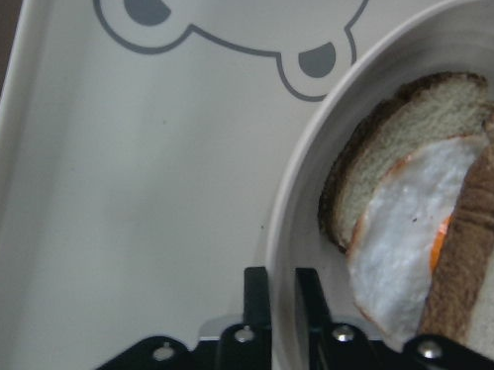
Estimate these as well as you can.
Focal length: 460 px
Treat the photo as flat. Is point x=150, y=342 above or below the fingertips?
Point x=150, y=342 appears below the fingertips in the photo.
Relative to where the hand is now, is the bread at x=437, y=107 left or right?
Right, I think.
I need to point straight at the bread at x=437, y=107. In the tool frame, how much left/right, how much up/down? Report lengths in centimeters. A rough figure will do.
Move 6 cm to the right and 7 cm up.
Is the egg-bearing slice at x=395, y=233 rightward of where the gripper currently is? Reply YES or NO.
YES
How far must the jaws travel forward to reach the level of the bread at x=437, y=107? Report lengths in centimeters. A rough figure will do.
2 cm ahead.
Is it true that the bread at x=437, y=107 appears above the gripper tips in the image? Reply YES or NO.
YES.
